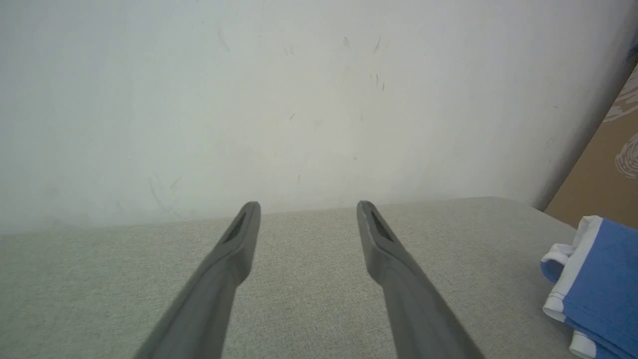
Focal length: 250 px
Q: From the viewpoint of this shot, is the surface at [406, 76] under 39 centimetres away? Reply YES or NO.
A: NO.
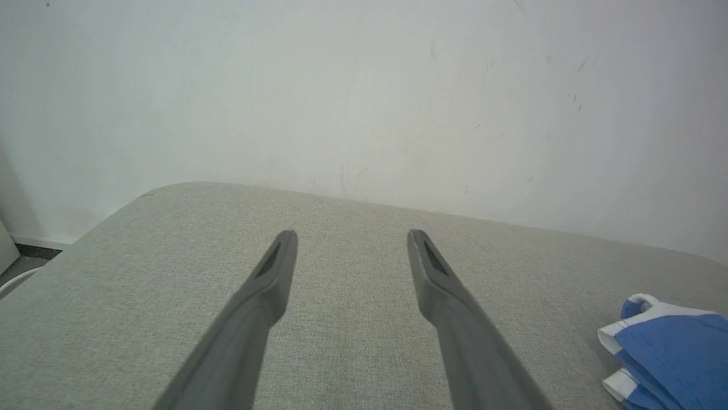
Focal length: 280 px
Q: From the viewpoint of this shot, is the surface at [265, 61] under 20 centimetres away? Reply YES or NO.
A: NO.
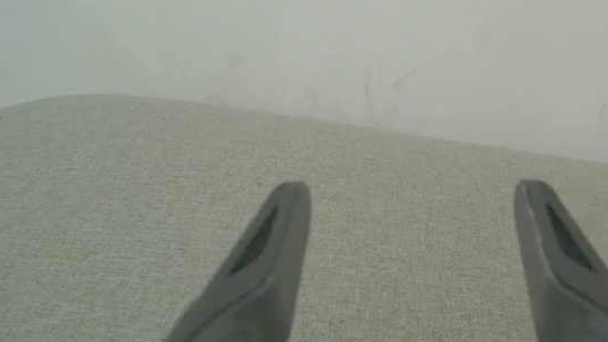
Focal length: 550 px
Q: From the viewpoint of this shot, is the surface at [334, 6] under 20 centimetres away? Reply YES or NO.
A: NO.
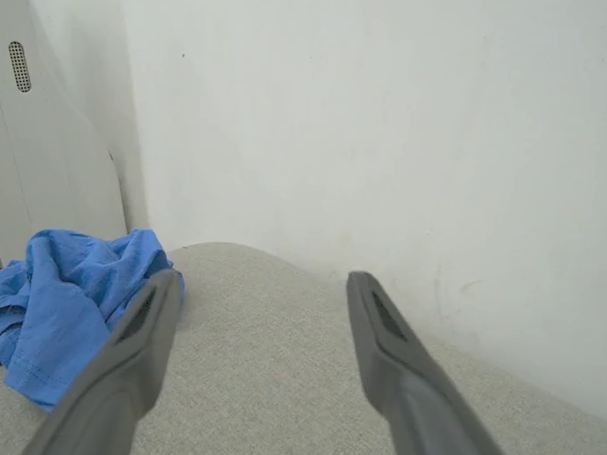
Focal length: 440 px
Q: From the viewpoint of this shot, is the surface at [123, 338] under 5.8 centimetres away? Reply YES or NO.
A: NO.
